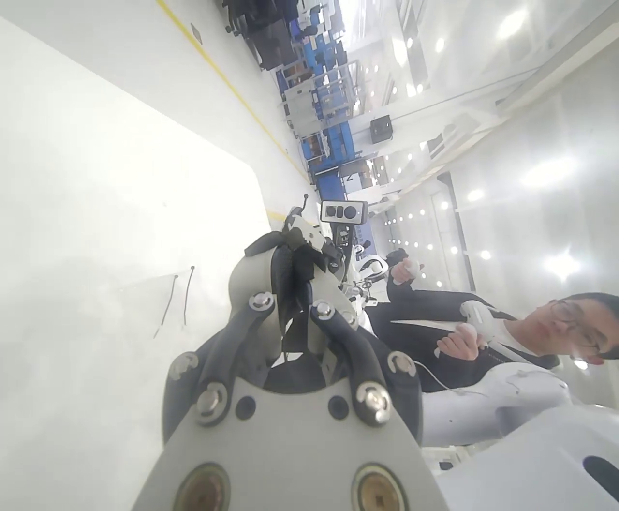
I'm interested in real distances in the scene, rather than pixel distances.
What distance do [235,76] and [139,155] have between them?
307.9 centimetres

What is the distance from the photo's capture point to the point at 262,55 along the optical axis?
11.883 feet

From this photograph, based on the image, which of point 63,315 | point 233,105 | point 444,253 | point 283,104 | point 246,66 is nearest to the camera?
point 63,315

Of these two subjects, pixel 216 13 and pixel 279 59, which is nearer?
pixel 216 13

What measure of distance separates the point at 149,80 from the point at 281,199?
2.119 m

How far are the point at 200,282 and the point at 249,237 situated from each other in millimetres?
255

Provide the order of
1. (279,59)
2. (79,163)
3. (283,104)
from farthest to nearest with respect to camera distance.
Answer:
(283,104), (279,59), (79,163)

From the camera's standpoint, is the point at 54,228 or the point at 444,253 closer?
the point at 54,228

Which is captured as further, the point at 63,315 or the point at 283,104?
the point at 283,104

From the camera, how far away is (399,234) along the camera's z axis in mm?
6462

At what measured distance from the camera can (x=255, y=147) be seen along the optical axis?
2.765 m

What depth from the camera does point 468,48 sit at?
15.067 feet

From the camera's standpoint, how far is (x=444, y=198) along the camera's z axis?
5956 millimetres

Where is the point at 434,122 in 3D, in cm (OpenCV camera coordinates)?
(325.1, -310.1, 510.4)

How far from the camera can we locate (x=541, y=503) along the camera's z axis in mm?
236

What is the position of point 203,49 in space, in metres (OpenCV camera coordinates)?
(-0.882, -1.913, 2.017)

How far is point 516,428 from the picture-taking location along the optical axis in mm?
394

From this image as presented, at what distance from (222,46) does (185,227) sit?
3.158 metres

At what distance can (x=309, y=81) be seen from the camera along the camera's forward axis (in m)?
4.834

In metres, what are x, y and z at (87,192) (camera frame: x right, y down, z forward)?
(-0.255, -0.074, 0.262)

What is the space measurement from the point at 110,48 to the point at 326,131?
4937 mm

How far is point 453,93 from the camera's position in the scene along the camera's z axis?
4857 mm

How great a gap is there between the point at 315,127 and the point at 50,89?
5.758 metres
